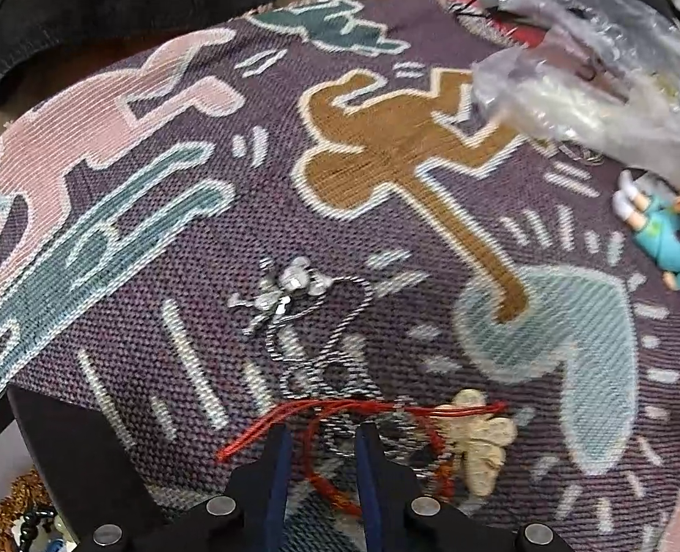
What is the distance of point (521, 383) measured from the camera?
0.14 metres

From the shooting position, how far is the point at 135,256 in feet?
0.55

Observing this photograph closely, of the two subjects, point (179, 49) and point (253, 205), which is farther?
point (179, 49)

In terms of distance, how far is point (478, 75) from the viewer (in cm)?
19.9

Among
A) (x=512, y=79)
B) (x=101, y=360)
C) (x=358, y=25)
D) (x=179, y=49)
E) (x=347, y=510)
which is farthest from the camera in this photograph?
(x=358, y=25)

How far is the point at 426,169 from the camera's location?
0.650ft

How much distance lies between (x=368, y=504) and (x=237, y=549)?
3.6 centimetres

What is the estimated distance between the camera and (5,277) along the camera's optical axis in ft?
0.53

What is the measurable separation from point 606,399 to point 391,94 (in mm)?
219

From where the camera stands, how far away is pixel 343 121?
215 mm

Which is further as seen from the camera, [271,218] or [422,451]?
[271,218]

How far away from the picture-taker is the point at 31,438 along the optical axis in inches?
2.81

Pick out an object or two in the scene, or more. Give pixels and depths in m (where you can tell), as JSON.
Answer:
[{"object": "red cord bracelet", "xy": [348, 420]}, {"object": "silver necklace", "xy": [293, 291]}, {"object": "desk", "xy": [207, 242], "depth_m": 0.172}]

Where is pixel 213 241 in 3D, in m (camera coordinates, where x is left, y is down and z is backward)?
(0.059, -0.017, -0.172)

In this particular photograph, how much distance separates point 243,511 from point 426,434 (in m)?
0.08

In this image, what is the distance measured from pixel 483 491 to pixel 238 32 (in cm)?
33.4

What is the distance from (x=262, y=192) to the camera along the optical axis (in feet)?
0.60

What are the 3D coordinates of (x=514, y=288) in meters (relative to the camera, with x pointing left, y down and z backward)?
(-0.083, 0.004, -0.166)
